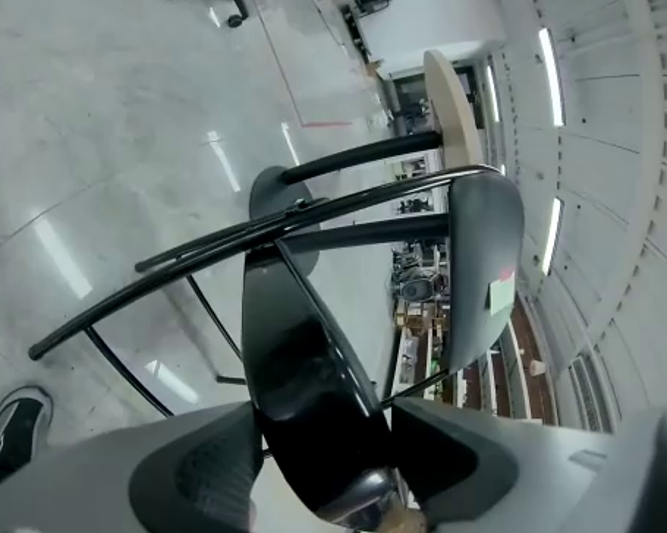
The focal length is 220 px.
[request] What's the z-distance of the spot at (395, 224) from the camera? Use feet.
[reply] 2.3 feet
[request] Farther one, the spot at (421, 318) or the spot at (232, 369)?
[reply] The spot at (421, 318)
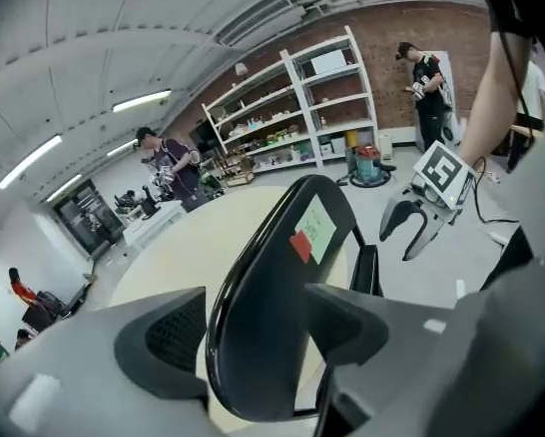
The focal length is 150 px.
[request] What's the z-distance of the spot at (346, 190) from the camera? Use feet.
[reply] 6.1 feet
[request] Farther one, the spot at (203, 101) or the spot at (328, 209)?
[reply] The spot at (203, 101)
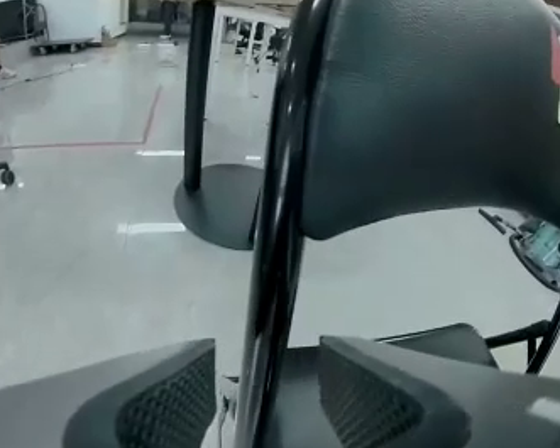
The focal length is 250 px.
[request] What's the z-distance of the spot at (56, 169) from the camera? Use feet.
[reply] 3.1 feet
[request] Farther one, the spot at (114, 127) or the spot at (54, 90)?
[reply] The spot at (54, 90)
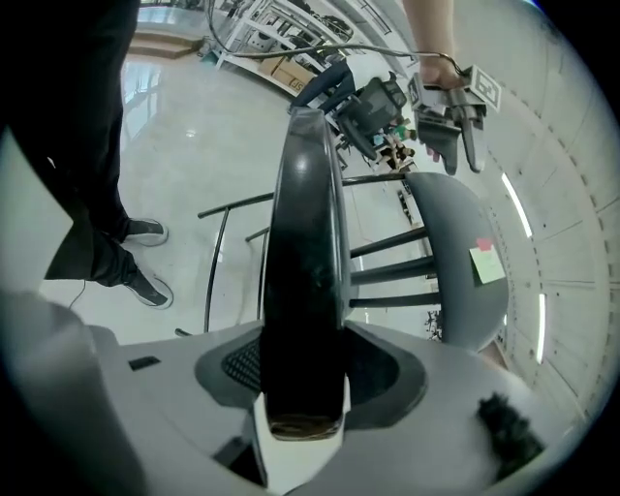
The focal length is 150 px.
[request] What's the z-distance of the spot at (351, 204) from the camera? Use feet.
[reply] 5.5 feet
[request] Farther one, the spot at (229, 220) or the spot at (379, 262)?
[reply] The spot at (379, 262)
